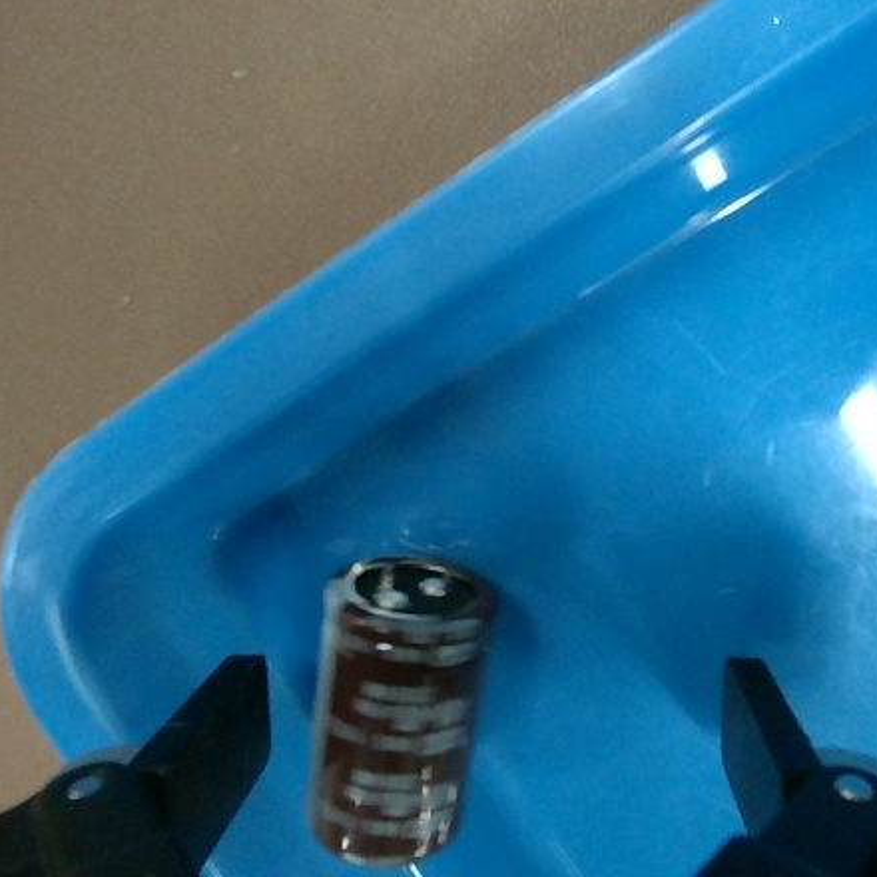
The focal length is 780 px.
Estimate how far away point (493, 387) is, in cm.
14.3
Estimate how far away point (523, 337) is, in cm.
14.1
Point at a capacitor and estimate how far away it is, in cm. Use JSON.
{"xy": [403, 708], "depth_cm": 12.3}
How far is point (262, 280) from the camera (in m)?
0.147
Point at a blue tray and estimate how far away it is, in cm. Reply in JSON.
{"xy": [838, 258], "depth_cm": 13.2}
